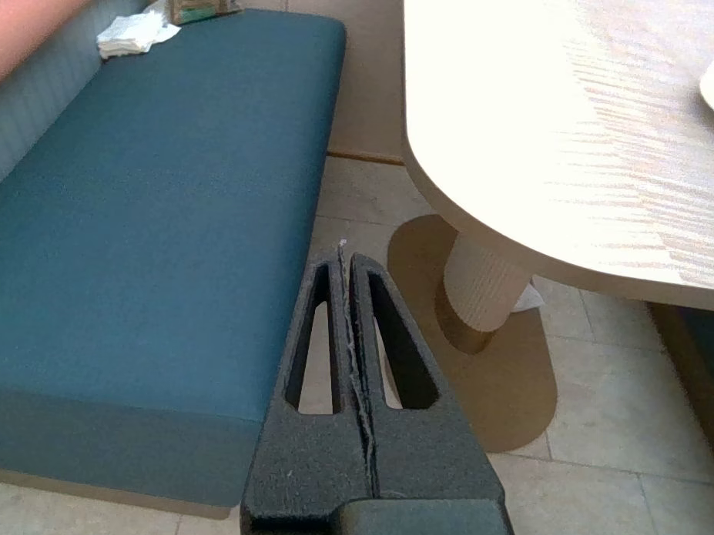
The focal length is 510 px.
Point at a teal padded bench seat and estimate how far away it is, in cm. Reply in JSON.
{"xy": [70, 351], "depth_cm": 61.5}
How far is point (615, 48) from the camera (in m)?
0.606
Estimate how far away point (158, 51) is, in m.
1.155
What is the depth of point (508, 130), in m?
0.451
